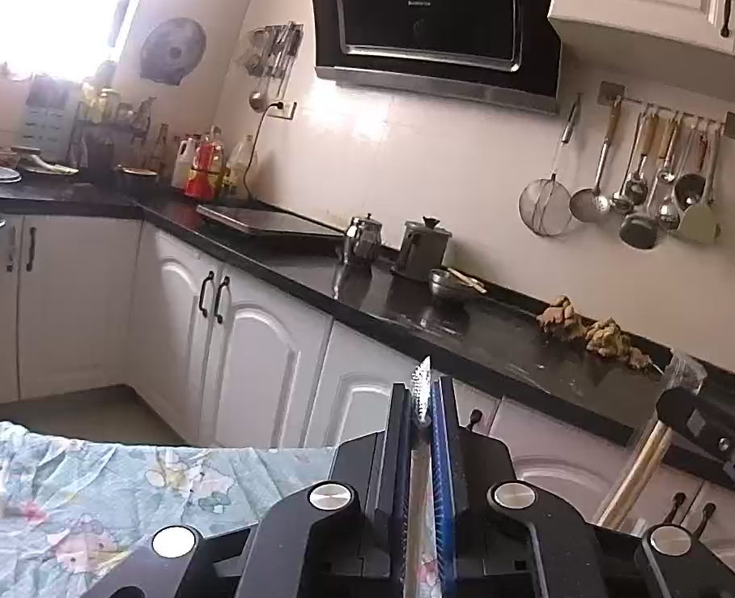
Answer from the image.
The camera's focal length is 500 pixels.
Input: Could you estimate how far point x=47, y=237 is from the camera (m)? A rough figure will do. Tell me briefly.
Output: Somewhere near 1.2 metres.
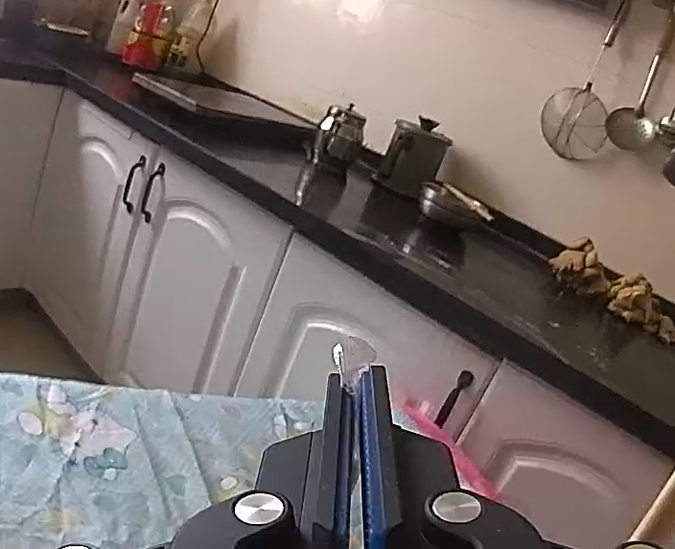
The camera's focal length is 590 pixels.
Input: Could you estimate how far point x=89, y=60 is from the camera (m)? A rough figure will do. Tell me briefly.
Output: Somewhere near 1.5 metres.
